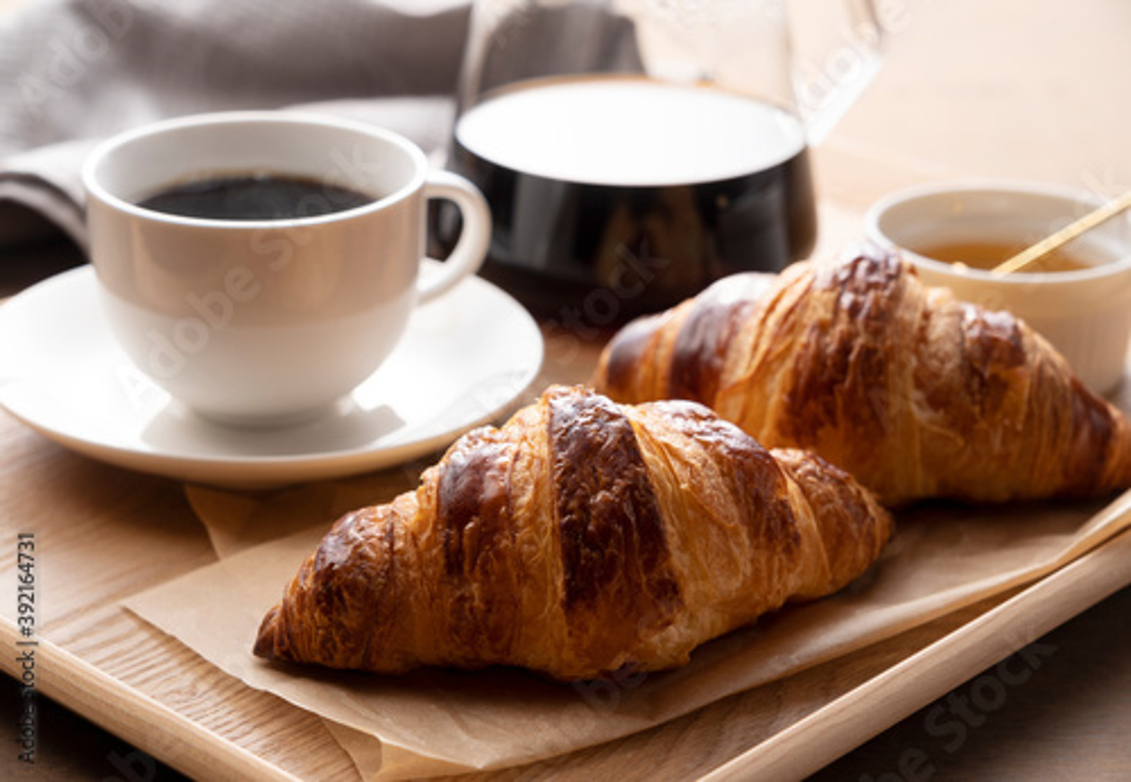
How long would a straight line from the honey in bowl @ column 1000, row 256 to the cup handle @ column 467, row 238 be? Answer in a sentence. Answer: Taking depth into account, the honey in bowl @ column 1000, row 256 and the cup handle @ column 467, row 238 are 14.9 centimetres apart.
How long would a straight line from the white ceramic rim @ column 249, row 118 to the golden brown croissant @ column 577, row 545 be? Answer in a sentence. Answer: Taking depth into account, the white ceramic rim @ column 249, row 118 and the golden brown croissant @ column 577, row 545 are 18.3 centimetres apart.
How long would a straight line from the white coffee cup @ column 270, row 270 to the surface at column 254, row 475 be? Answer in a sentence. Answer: Taking depth into account, the white coffee cup @ column 270, row 270 and the surface at column 254, row 475 are 5.0 centimetres apart.
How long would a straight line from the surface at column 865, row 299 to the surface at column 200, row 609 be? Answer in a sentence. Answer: Taking depth into account, the surface at column 865, row 299 and the surface at column 200, row 609 are 17.6 centimetres apart.
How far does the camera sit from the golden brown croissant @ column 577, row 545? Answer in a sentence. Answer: The z-distance from the camera to the golden brown croissant @ column 577, row 545 is 48.8 centimetres.
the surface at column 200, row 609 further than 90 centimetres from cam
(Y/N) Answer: N.
